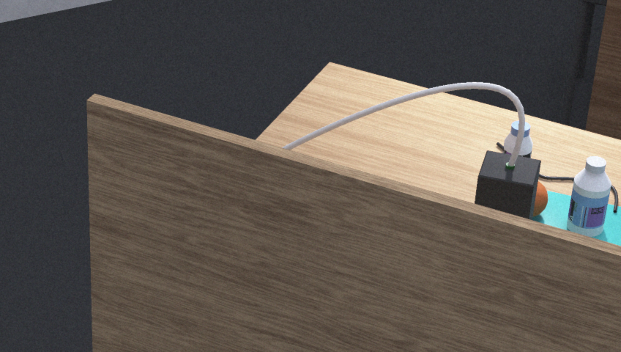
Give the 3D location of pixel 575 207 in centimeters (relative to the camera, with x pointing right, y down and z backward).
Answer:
(40.6, 4.9, -252.7)

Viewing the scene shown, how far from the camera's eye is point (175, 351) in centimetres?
231.7

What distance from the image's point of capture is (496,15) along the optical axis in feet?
16.744

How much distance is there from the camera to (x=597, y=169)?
2.490 meters

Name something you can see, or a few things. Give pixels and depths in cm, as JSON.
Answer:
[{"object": "bottle", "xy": [589, 199], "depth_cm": 250.4}]

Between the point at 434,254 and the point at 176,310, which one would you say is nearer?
the point at 434,254

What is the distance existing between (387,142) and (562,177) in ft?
0.964

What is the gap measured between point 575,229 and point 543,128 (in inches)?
12.27

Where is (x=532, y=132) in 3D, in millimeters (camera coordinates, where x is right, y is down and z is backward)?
(375, -74, -2797)

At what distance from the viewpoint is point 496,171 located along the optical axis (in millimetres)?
2429

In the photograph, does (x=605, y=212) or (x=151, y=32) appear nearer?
(x=605, y=212)

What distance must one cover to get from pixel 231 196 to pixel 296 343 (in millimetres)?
229

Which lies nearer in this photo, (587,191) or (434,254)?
(434,254)

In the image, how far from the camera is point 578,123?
4.579 m

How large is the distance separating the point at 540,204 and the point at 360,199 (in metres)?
0.578

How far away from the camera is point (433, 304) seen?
208.1 cm

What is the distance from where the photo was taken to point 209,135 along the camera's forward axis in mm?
2103

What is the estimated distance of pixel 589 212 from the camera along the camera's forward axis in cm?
251.7
